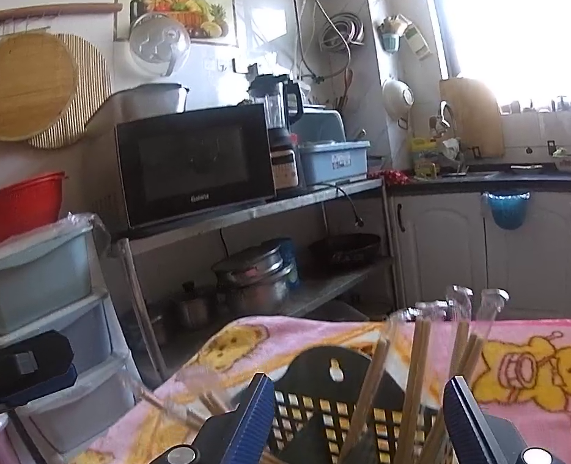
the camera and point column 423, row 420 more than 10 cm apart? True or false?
True
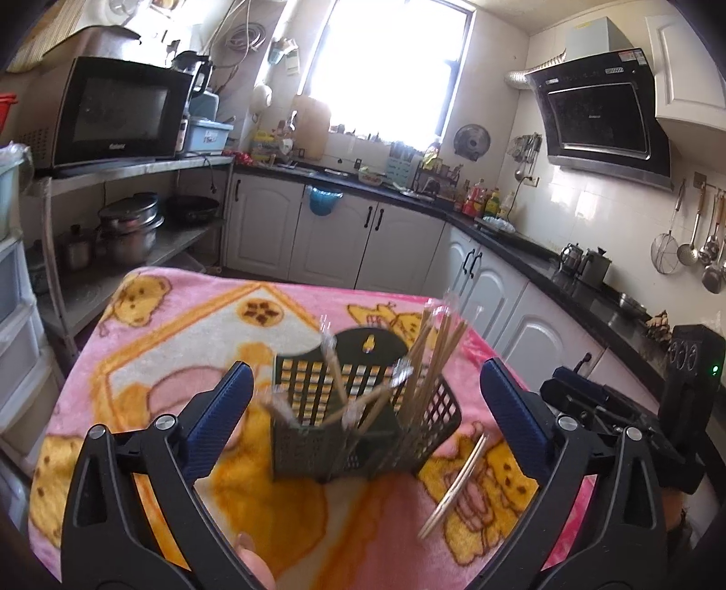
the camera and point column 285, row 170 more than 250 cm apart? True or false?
False
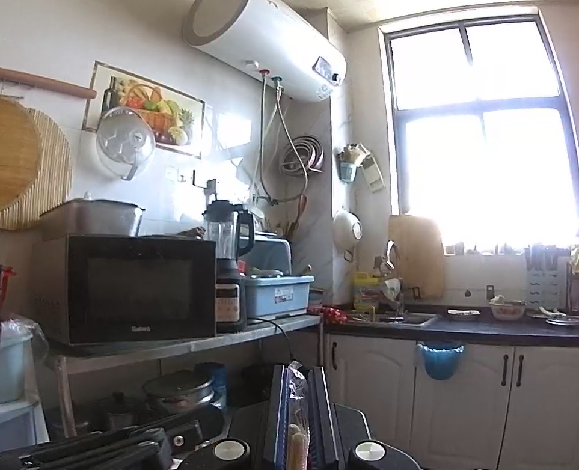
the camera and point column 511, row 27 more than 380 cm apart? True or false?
False
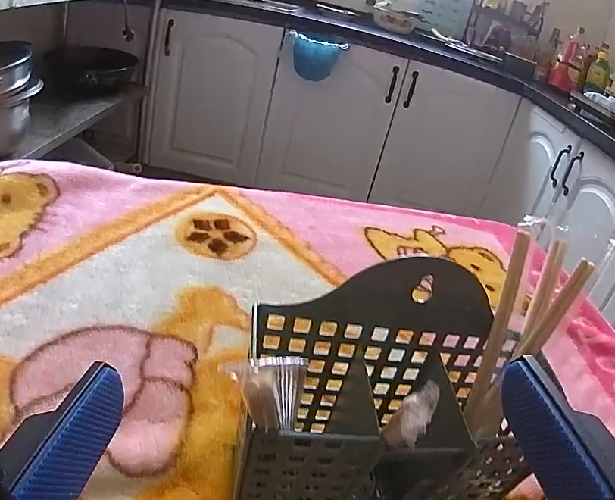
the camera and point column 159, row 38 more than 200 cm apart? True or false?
False
